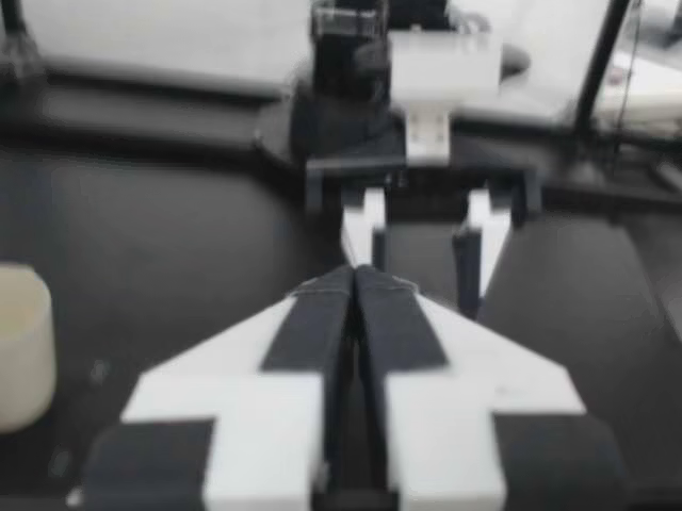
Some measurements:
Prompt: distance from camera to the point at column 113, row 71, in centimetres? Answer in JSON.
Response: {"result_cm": 77.1}

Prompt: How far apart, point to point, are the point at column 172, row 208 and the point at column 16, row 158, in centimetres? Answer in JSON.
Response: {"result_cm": 16.7}

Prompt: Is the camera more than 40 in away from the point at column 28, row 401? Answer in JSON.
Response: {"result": false}

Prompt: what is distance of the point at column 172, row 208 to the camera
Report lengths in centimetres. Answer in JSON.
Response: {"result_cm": 62.3}

